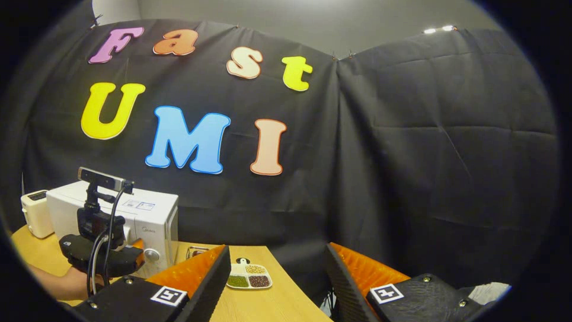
Query: Estimate how far from the lens the surface at 323,205 is.
Result: 0.988 m
Query: How far is the surface at 370,242 from me, looking through this camera?
Result: 0.731 m
Query: From the camera's point of view, is the surface at 397,112 more than 1 m away? True or false?
Result: False
Query: I'd like to know which is nearer the camera: the surface at 194,271 or the surface at 277,310.
Result: The surface at 194,271
Query: Estimate the camera's range to the surface at 425,211.
Result: 0.563 m
Query: Estimate the distance between the camera and the surface at 185,223.
Result: 0.694 m
